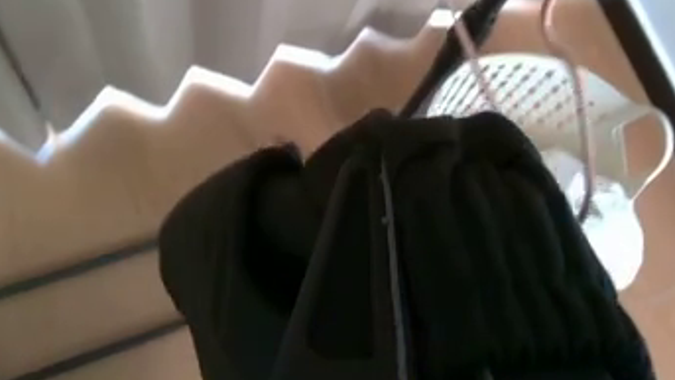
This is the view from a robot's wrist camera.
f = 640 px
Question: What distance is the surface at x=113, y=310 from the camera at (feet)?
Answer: Looks like 4 feet.

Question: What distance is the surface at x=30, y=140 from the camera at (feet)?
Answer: Looks like 4 feet.

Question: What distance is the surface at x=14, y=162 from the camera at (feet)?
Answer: Looks like 4 feet.

